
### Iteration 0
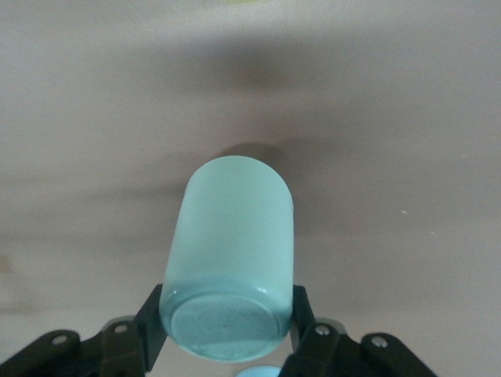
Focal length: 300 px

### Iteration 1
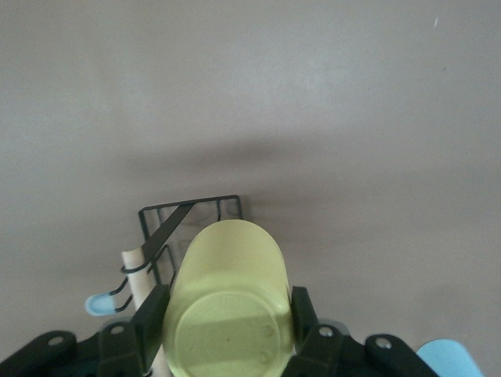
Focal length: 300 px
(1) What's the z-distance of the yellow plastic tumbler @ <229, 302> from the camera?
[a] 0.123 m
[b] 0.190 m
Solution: [a] 0.123 m
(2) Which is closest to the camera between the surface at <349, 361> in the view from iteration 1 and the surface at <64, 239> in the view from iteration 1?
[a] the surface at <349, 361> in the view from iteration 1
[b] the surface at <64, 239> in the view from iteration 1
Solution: [a] the surface at <349, 361> in the view from iteration 1
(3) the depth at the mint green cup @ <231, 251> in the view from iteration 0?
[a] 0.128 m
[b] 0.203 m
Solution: [a] 0.128 m
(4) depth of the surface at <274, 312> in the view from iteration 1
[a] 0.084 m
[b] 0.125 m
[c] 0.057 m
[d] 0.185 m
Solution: [b] 0.125 m
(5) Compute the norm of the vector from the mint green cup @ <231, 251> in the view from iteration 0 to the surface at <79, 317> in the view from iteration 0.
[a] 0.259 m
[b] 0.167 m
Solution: [a] 0.259 m
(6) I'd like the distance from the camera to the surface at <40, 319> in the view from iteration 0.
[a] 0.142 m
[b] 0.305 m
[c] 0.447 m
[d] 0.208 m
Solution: [b] 0.305 m
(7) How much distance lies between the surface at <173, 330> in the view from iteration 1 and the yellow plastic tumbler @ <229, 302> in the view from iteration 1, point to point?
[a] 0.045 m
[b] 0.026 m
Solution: [b] 0.026 m
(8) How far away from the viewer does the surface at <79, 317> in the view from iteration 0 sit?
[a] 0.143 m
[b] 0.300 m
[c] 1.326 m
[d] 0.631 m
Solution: [b] 0.300 m
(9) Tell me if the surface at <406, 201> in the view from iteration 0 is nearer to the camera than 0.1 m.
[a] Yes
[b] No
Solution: [b] No
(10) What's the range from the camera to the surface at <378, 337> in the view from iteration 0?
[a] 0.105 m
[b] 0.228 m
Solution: [a] 0.105 m
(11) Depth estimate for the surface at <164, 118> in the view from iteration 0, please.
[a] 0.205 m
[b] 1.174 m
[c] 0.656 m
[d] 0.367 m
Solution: [a] 0.205 m
